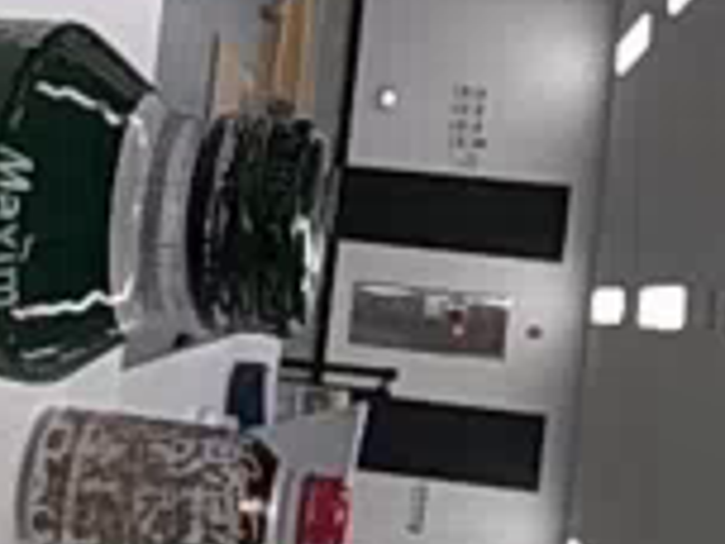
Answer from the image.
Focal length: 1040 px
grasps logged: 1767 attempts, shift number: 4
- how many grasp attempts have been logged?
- 1767 grasp attempts have been logged.
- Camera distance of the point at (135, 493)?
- 0.43 metres
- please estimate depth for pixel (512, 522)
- 7.37 metres
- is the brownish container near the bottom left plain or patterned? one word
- patterned
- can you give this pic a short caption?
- jar and patterned container by grey panel
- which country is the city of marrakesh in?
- morocco
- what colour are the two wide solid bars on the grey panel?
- They're black.
